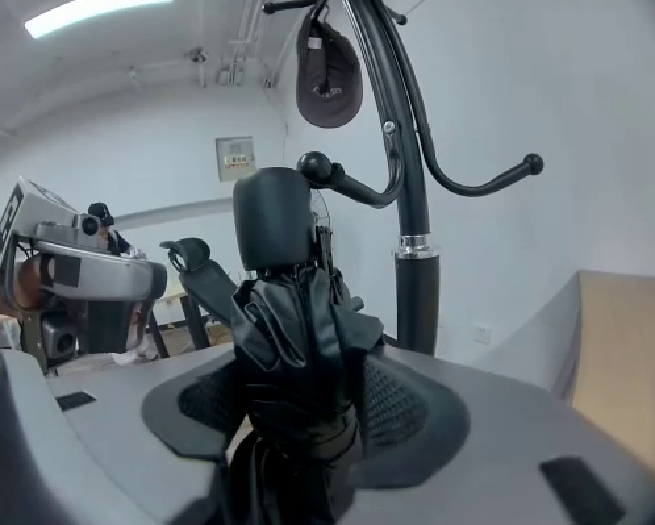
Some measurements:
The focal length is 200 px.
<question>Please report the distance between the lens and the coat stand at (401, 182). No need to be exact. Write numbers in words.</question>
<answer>Seventeen centimetres</answer>
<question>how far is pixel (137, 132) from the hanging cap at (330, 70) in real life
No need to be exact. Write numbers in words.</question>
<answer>Two hundred seventy-six centimetres</answer>
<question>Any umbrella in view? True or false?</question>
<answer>False</answer>
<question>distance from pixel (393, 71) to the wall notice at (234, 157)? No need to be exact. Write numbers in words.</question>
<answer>Two hundred fifty-eight centimetres</answer>
